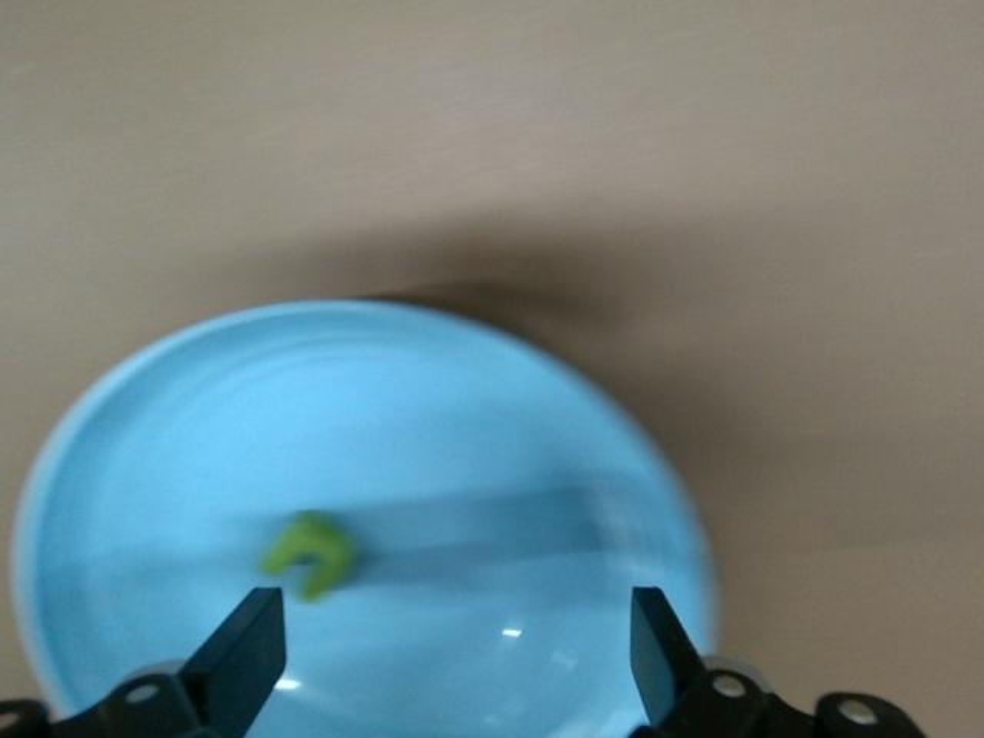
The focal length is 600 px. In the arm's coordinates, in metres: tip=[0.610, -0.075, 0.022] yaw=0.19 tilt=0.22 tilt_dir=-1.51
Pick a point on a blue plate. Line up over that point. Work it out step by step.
Blue plate: pixel (503, 500)
Where the gripper would land: (464, 559)
Offset right in the picture ≈ 0.012 m
Offset up in the picture ≈ 0.020 m
Picture right, in the arm's axes = (cos(yaw), sin(yaw)) = (cos(0.19), sin(0.19)) = (0.982, 0.189)
Picture up, in the arm's axes = (-sin(yaw), cos(yaw)) = (-0.189, 0.982)
Move = offset right × picture right + offset up × picture up = 0.012 × (0.982, 0.189) + 0.020 × (-0.189, 0.982) = (0.008, 0.022) m
New position = tip + move = (0.610, -0.075) + (0.008, 0.022) = (0.618, -0.053) m
Length of the move = √(0.008² + 0.022²) = 0.023 m
Lined up before moving (within 0.02 m)? 0.023 ≥ 0.02, so no
